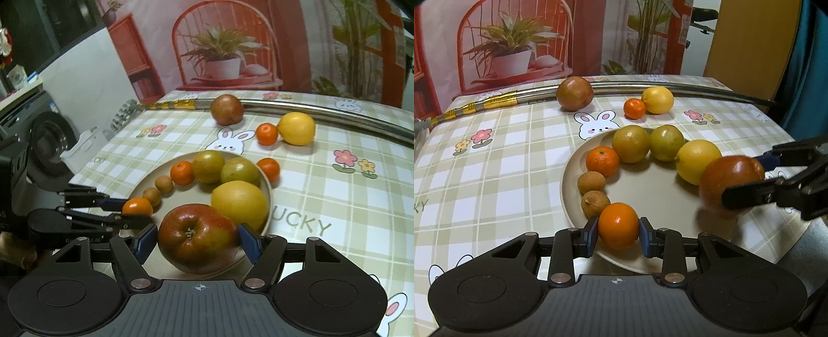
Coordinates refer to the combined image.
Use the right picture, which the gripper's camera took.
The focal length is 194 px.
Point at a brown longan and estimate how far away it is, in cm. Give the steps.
Location: (595, 203)
Edge pixels: (584, 213), (602, 192)
Apparent size = √((602 - 584)² + (213 - 192)²) = 28 px
True size ≈ 2.6 cm
Distance from the camera = focal length × true size / apparent size = 194 × 2.6 / 28 = 18.0 cm
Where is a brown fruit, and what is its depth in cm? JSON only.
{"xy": [574, 93], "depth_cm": 30.0}
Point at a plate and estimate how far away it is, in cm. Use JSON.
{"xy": [647, 186], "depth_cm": 22.3}
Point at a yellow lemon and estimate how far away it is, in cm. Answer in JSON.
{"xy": [657, 100], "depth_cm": 32.1}
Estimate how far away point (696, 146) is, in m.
0.20
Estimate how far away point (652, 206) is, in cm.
20.6
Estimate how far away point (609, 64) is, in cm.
66.8
